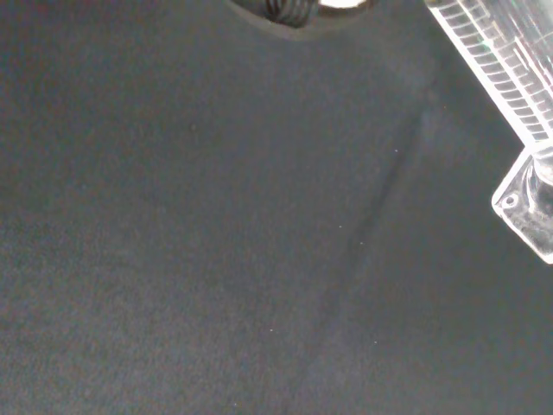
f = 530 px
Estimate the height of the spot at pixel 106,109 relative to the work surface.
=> Around 0.0 centimetres.
